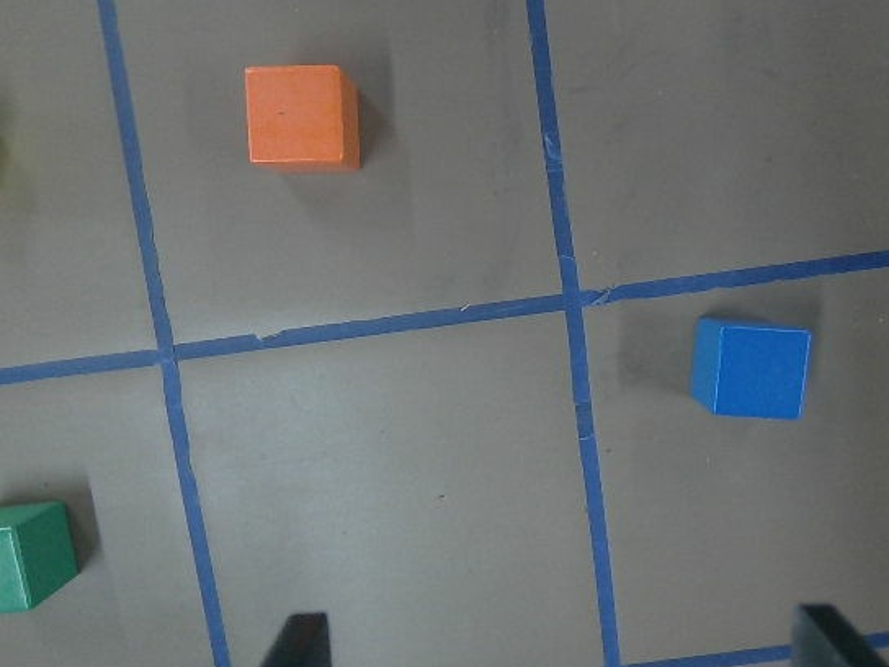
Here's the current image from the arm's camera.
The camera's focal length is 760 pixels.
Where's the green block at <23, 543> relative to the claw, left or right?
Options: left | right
left
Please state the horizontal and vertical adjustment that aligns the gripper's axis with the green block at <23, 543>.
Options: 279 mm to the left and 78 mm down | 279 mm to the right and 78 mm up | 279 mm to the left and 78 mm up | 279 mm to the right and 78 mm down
279 mm to the left and 78 mm down
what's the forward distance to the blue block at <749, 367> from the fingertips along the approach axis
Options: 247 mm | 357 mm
247 mm
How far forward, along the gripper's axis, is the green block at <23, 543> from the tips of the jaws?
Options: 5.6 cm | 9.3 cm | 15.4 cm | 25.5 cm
25.5 cm
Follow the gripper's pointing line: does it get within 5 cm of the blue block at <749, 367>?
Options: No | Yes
No
